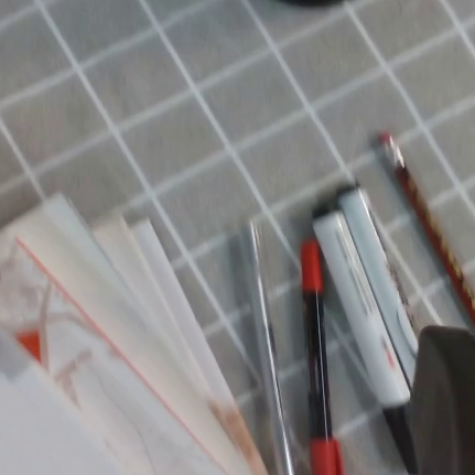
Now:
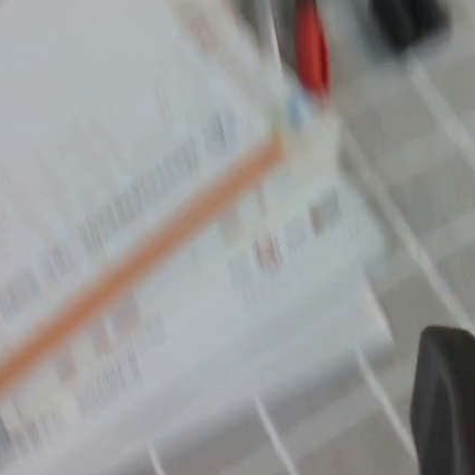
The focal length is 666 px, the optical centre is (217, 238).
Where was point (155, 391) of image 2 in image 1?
out of view
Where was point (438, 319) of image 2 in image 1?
out of view
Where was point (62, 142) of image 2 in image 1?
out of view
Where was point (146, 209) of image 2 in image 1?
out of view
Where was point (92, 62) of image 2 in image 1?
out of view
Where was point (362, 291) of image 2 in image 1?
out of view
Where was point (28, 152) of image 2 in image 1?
out of view
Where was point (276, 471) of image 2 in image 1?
out of view
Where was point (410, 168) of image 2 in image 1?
out of view
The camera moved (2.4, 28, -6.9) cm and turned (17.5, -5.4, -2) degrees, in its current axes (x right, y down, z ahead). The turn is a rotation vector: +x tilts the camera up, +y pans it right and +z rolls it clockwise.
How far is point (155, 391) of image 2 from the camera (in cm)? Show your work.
Match in image 1: out of view, so can't triangulate
Depth ≈ 27.5 cm
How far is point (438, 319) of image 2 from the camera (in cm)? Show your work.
Match in image 1: out of view, so can't triangulate
Depth ≈ 29.1 cm
